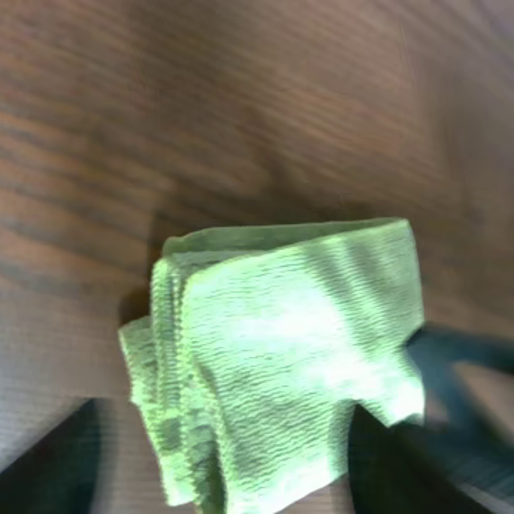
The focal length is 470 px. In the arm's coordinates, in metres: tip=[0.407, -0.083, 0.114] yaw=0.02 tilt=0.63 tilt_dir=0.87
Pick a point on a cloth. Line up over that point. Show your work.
Cloth: at (267, 341)
Where the gripper would land: (97, 333)
Error right in the picture ≈ 0.064 m
Error up in the picture ≈ -0.001 m
Picture right, in the arm's axes = (cos(yaw), sin(yaw)) = (cos(0.02), sin(0.02)) = (1.000, 0.020)
Picture up, in the arm's axes = (-sin(yaw), cos(yaw)) = (-0.020, 1.000)
Move = error right * picture right + error up * picture up = 0.064 * (1.000, 0.020) + (-0.001) * (-0.020, 1.000) = (0.064, 0.000) m
Goal = tip + move = (0.407, -0.083) + (0.064, 0.000) = (0.471, -0.083) m
Distance to move = sqrt(0.064^2 + 0.000^2) = 0.064 m
Lined up already (within 0.02 m)? 0.064 >= 0.02, so no
